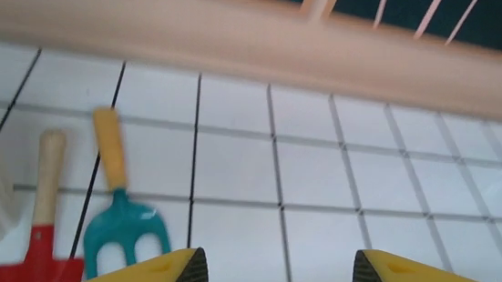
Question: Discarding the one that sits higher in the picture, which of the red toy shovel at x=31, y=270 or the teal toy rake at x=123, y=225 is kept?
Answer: the red toy shovel

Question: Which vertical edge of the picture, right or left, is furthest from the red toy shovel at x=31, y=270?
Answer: right

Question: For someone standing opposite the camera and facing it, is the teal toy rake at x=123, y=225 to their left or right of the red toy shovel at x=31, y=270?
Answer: left

